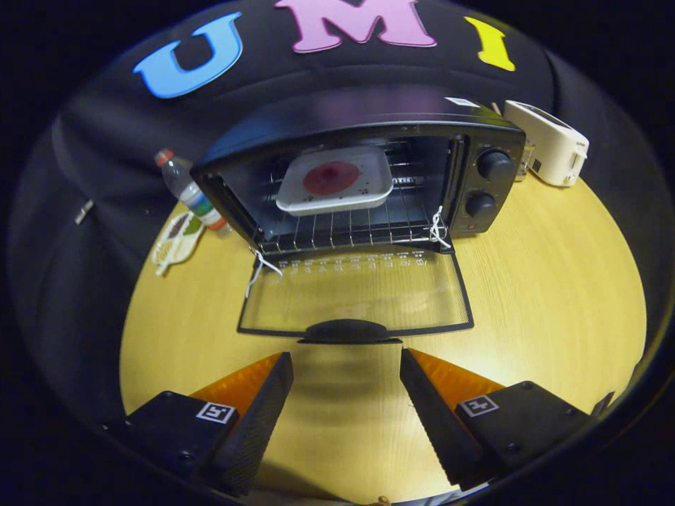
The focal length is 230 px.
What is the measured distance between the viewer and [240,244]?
378 millimetres

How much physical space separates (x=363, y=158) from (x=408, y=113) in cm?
14.2

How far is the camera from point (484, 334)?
0.211 metres

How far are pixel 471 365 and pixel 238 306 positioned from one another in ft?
1.058

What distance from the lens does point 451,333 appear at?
0.732 feet

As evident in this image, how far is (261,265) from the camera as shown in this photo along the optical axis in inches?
13.11

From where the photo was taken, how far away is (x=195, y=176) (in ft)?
0.668

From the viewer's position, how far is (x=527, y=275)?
0.773 ft

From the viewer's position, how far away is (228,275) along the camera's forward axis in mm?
341

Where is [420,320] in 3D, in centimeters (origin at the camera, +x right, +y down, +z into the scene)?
(9.6, 9.0, 24.2)

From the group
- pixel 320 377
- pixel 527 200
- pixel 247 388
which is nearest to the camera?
pixel 247 388

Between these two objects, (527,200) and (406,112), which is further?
(527,200)

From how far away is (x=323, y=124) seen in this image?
0.177 meters

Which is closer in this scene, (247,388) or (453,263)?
(247,388)

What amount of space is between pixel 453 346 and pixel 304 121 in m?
0.324

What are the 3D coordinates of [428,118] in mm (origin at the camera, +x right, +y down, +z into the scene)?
(80, -139, 155)

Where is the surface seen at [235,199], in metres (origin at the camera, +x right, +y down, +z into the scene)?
(-0.128, -0.076, 0.255)

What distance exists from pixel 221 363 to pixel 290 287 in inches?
6.58

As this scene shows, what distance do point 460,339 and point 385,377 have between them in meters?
0.099

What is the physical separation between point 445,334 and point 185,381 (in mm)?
392

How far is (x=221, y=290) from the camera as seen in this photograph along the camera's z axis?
1.071 ft

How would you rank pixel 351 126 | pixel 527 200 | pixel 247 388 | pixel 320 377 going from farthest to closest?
pixel 527 200 > pixel 320 377 > pixel 351 126 > pixel 247 388

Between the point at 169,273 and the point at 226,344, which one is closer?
the point at 226,344
